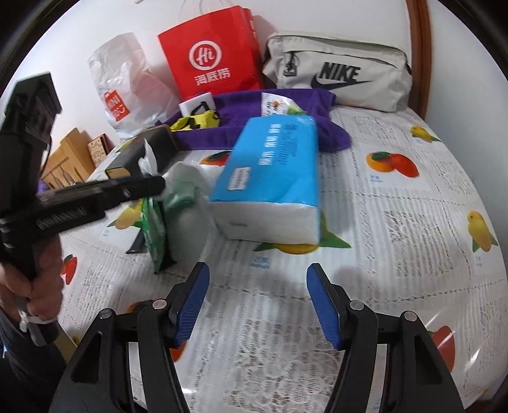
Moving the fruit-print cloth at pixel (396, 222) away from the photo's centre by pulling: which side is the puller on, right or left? right
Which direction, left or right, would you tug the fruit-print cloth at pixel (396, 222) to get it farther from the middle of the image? right
